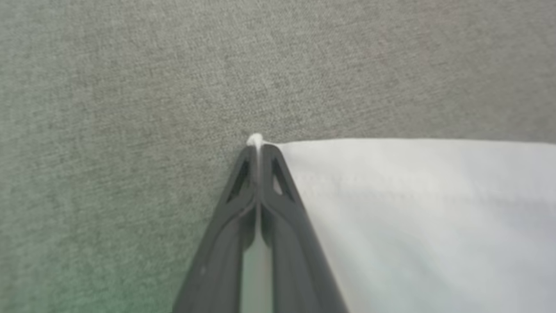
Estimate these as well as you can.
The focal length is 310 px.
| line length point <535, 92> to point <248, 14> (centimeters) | 11.7 |
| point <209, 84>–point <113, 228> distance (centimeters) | 5.3 |
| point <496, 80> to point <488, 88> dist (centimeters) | 0.6 |
